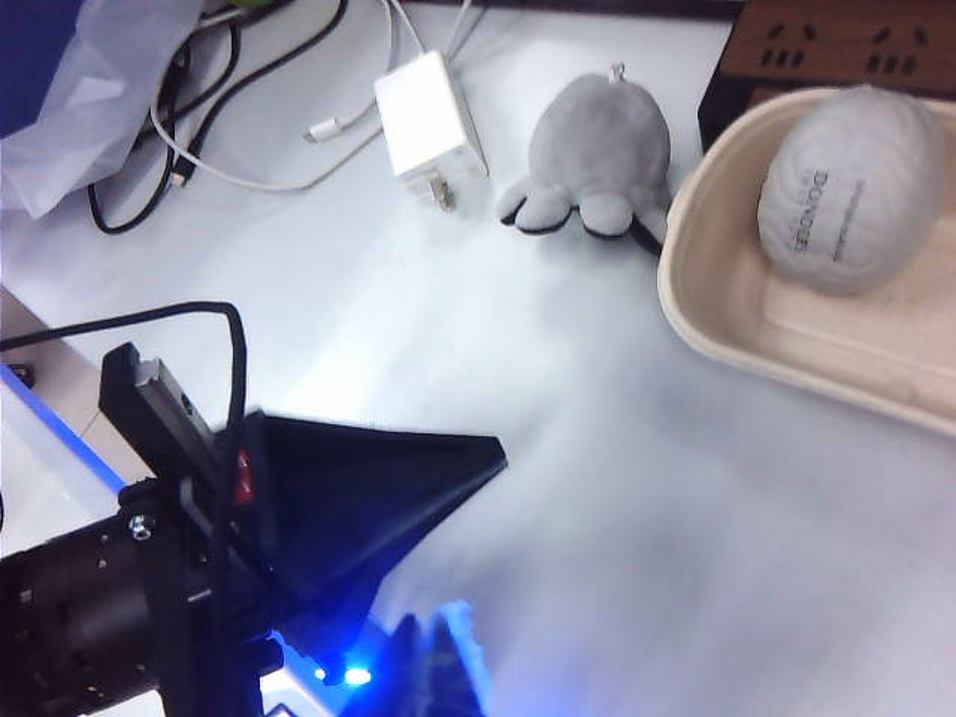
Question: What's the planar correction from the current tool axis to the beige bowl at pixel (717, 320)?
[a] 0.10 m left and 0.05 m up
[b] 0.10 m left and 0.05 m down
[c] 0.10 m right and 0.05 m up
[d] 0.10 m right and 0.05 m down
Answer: d

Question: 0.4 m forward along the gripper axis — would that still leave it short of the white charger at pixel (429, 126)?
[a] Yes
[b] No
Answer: b

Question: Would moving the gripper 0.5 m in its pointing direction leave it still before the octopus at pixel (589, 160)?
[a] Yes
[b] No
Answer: b

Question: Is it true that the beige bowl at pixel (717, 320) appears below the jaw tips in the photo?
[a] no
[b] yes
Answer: a

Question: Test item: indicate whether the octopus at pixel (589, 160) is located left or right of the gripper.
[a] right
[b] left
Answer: a

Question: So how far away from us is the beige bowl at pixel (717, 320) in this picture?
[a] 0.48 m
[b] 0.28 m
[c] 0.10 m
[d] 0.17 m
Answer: b

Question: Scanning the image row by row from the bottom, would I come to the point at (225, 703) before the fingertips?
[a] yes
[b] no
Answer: a

